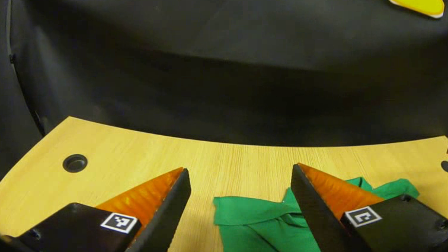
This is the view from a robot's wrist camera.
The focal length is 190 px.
Operator: What's the z-distance of the spot at (379, 180) from the camera?
Options: 6.7 inches | 26.9 inches | 10.6 inches | 16.9 inches
Robot: 10.6 inches
Operator: Depth-wise, the spot at (135, 197) or the spot at (364, 157): which comes first?
Options: the spot at (364, 157) | the spot at (135, 197)
Robot: the spot at (135, 197)
Operator: What's the distance from my viewpoint to the spot at (294, 224)?
Options: 8.6 inches | 1.1 inches | 4.3 inches | 2.1 inches
Robot: 8.6 inches
Operator: What's the distance to the spot at (353, 167) from the camera position?
Options: 12.3 inches | 6.8 inches
Robot: 12.3 inches
Operator: Distance from camera to the spot at (338, 152) minus distance to the spot at (139, 201): what is it?
Options: 10.5 inches | 6.9 inches
Robot: 10.5 inches
Operator: What is the true 3D distance from the spot at (139, 201) to the spot at (379, 180)?
Options: 15.7 inches | 8.8 inches | 5.0 inches | 2.8 inches
Robot: 15.7 inches
Operator: Please determine how far apart the spot at (135, 197) and the spot at (364, 157) are.
Options: 17.2 inches | 53.0 inches | 30.2 inches
Robot: 17.2 inches
